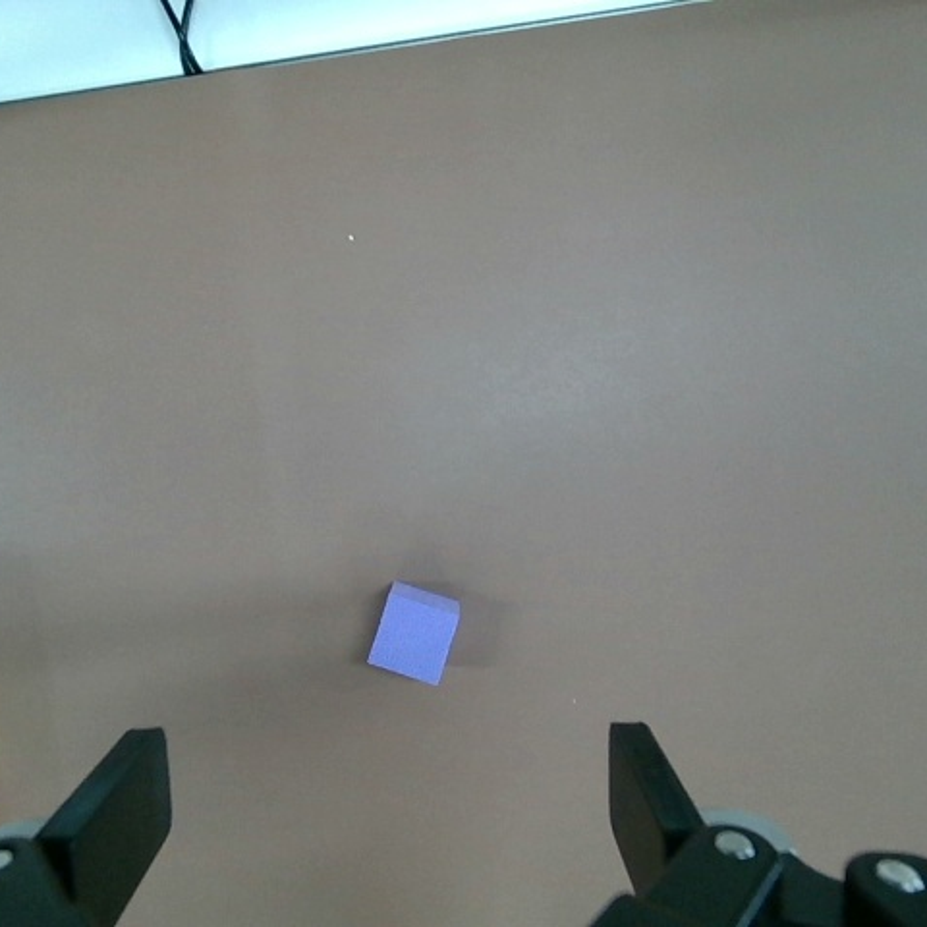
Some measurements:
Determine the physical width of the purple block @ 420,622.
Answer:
Something like 59 mm.
